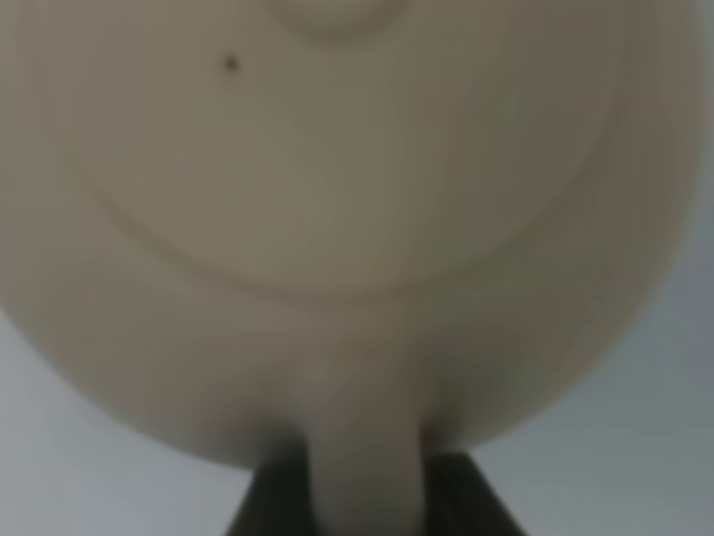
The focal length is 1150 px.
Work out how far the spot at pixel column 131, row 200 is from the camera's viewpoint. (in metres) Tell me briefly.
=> Roughly 0.202 m from the viewpoint.
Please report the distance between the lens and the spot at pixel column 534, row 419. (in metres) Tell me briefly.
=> About 0.231 m from the camera.
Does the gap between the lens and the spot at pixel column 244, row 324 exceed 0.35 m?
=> no
